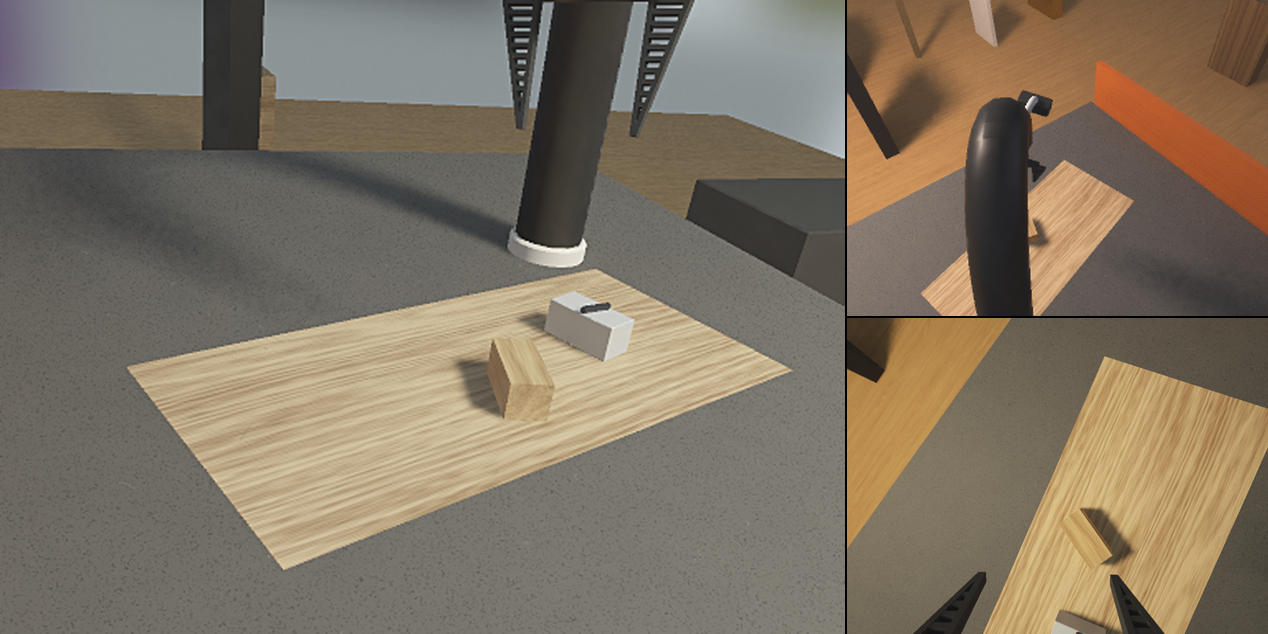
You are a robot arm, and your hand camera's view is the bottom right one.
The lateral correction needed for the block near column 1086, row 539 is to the right.
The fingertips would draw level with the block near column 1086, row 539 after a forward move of 17 cm.
